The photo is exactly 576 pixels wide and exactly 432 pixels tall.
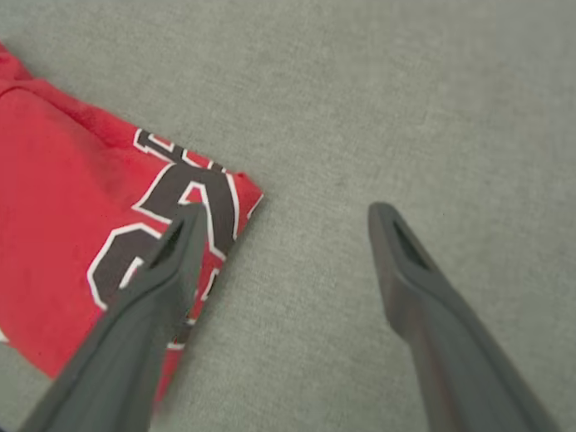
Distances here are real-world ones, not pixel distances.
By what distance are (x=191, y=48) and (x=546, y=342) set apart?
266 millimetres

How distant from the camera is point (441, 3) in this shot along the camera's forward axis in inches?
10.31

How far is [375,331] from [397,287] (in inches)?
5.54

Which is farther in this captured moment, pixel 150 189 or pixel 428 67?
pixel 428 67

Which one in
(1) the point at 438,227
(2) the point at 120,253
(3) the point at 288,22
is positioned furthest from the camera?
(3) the point at 288,22

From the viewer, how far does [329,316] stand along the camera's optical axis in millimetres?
220

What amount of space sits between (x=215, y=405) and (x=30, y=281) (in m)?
0.115

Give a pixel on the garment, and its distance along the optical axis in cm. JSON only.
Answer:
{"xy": [26, 212], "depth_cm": 20.9}

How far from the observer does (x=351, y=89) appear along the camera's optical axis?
0.245 metres

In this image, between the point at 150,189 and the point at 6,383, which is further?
the point at 6,383

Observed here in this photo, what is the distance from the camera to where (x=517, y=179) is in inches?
9.01

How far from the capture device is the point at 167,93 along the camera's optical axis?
25.2 centimetres

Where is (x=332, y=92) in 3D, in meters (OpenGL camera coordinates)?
(0.027, 0.076, -0.245)

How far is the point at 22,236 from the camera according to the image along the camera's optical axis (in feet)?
0.687

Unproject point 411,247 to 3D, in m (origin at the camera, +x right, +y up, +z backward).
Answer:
(0.028, -0.007, -0.092)

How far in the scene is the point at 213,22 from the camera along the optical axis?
0.264 meters

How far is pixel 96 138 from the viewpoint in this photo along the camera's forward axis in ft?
0.750

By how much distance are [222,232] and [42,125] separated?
4.40 inches
